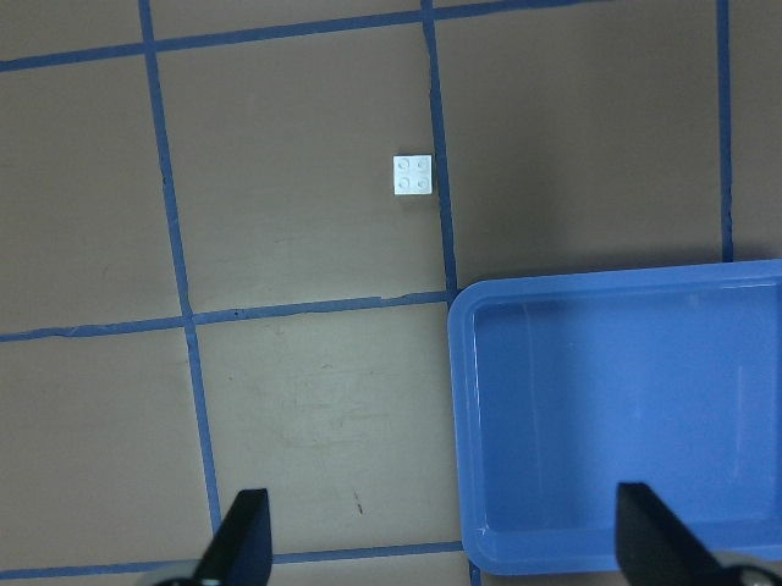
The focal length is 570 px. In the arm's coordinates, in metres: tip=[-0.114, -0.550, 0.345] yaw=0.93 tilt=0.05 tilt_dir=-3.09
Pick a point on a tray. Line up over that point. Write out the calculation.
Tray: pixel (599, 379)
Spot straight below the gripper: (422, 328)
Error right in the image ≈ 0.157 m
Error up in the image ≈ -0.049 m
Image right, in the arm's axes = (cos(yaw), sin(yaw)) = (cos(0.93), sin(0.93)) = (0.598, 0.802)
Image up, in the arm's axes = (-sin(yaw), cos(yaw)) = (-0.802, 0.598)
Move = error right × image right + error up × image up = 0.157 × (0.598, 0.802) + (-0.049) × (-0.802, 0.598) = (0.133, 0.097) m
Goal = tip + move = (-0.114, -0.550) + (0.133, 0.097) = (0.019, -0.453) m
Distance to move = √(0.133² + 0.097²) = 0.165 m
Lined up before moving (within 0.02 m)? 0.165 ≥ 0.02, so no
